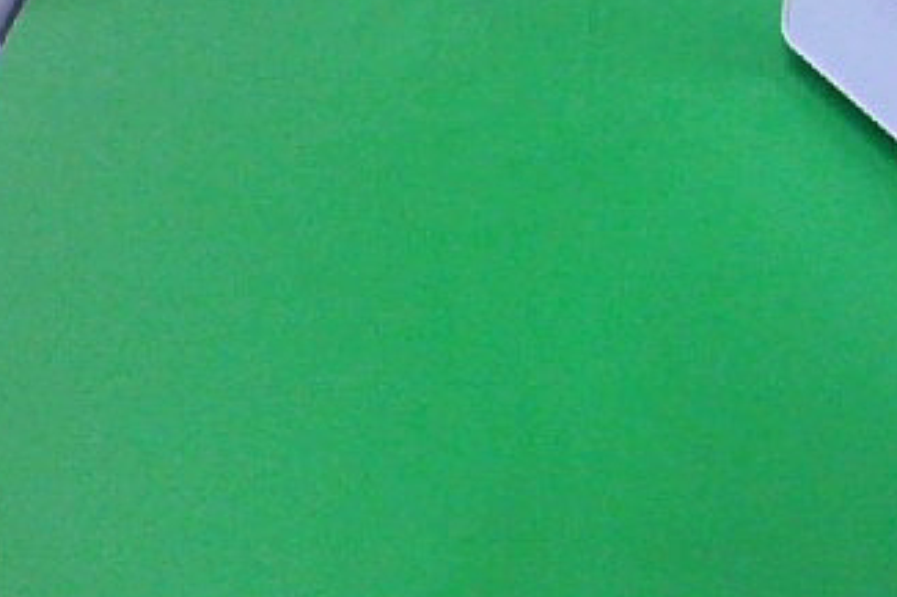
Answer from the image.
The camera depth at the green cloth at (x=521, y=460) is 42.8 centimeters.
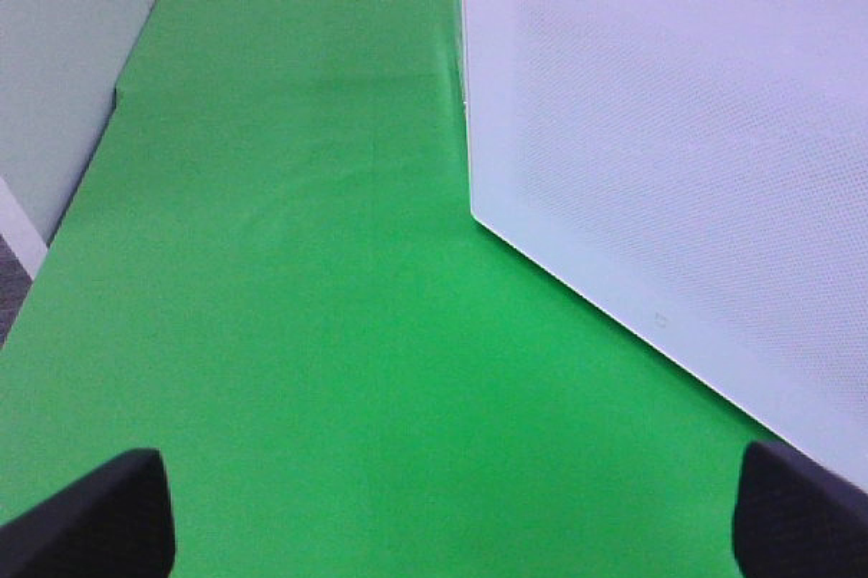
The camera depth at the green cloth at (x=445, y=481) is 40.9 centimeters.
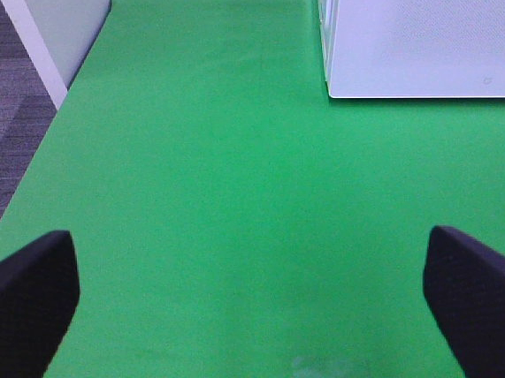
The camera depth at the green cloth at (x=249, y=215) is 43.4 centimeters.
